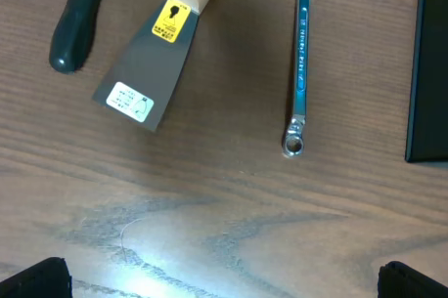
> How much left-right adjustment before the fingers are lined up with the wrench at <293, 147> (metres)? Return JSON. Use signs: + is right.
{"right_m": 0.052}
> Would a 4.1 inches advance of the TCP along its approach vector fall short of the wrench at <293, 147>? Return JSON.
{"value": true}
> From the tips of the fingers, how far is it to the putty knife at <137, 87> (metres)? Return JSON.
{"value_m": 0.172}
